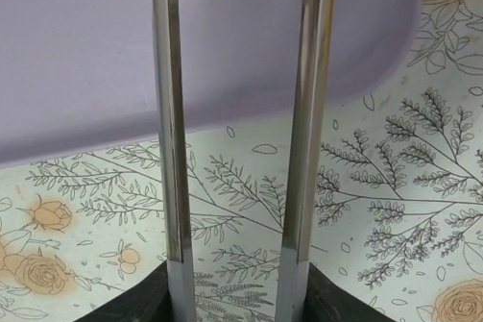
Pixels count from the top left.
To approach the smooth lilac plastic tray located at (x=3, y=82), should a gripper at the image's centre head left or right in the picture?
left

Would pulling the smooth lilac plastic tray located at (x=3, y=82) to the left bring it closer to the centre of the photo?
no

